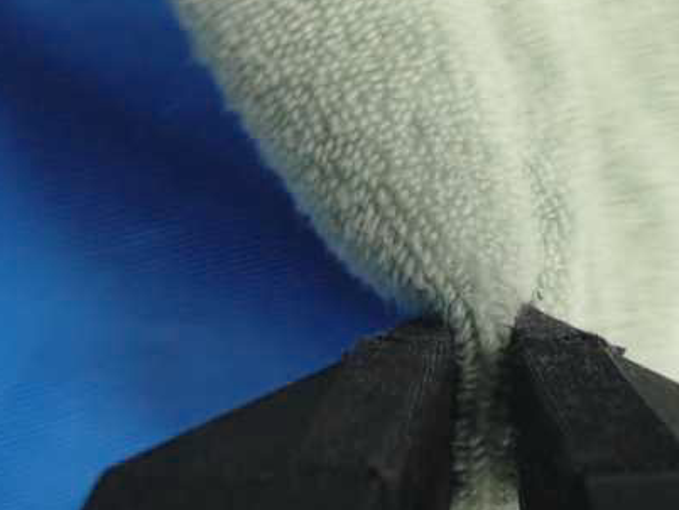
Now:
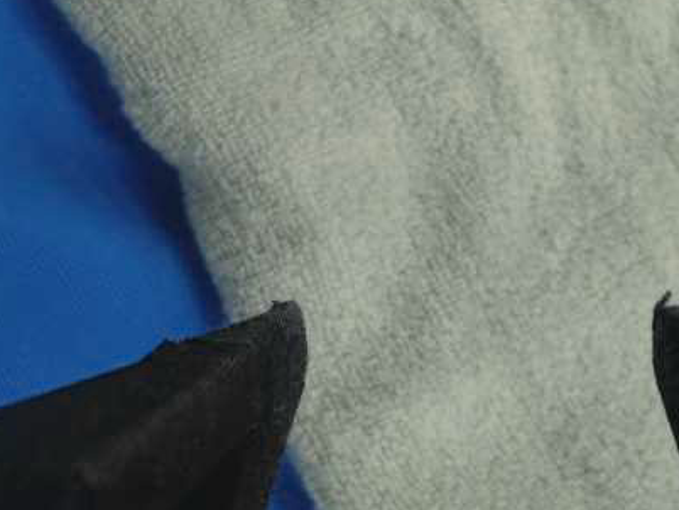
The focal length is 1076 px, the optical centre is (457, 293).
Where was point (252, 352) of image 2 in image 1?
on the gripper
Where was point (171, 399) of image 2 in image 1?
on the gripper
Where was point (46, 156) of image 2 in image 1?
out of view
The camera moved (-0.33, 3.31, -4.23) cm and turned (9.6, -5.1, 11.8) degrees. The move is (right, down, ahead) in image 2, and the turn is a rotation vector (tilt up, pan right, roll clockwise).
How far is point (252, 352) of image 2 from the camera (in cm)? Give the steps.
In image 1: it moves with the camera, so can't triangulate
Estimated depth ≈ 13.0 cm
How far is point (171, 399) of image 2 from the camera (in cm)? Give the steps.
In image 1: it moves with the camera, so can't triangulate
Estimated depth ≈ 11.0 cm
